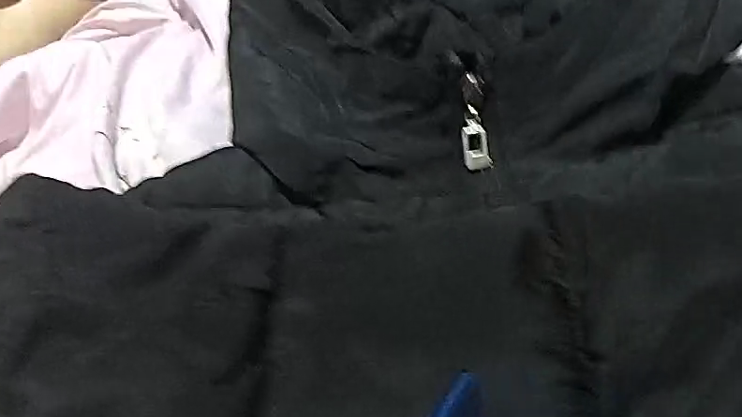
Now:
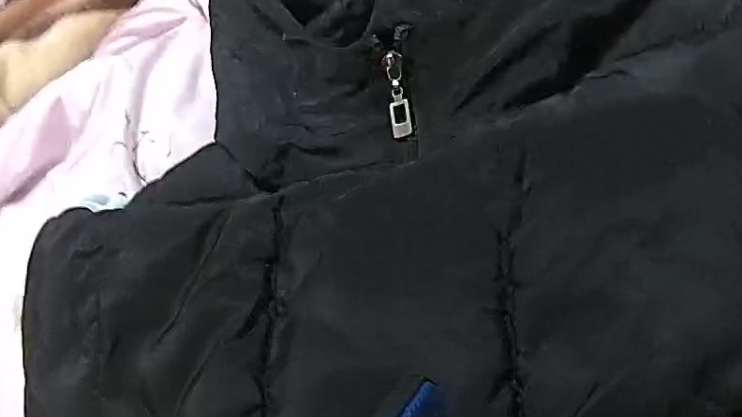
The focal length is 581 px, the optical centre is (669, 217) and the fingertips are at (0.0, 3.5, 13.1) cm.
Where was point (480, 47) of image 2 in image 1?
[560, 88]
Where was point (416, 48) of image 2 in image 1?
[499, 76]
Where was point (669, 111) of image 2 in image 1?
out of view
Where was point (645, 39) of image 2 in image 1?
[722, 103]
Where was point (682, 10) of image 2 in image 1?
out of view
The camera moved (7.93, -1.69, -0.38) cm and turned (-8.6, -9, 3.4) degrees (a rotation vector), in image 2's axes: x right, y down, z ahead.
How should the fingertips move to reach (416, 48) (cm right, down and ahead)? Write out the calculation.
Same point in image 1: (499, 76)
Lens distortion: too large to triangulate
Estimated depth ~ 25.8 cm
Right of the camera ~ -12.5 cm
Down from the camera ~ -8.3 cm
Offset = (right, down, depth) - fingertips = (-12.5, -8.3, 25.8) - (0.0, 3.5, 13.1) = (-12.5, -11.8, 12.7) cm
Is that point where the fingertips would close? no
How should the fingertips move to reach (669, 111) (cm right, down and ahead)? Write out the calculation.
Same point in image 1: out of view, so can't triangulate
Estimated depth ~ 21.4 cm
Right of the camera = (x - centre x) * depth / focal length = (669 - 669) * 21.4 / 581 = 0.0 cm
Down from the camera = (y - centre y) * depth / focal length = (111 - 217) * 21.4 / 581 = -3.9 cm
Offset = (right, down, depth) - fingertips = (0.0, -3.9, 21.4) - (0.0, 3.5, 13.1) = (0.0, -7.4, 8.3) cm
Is that point where the fingertips would close? no
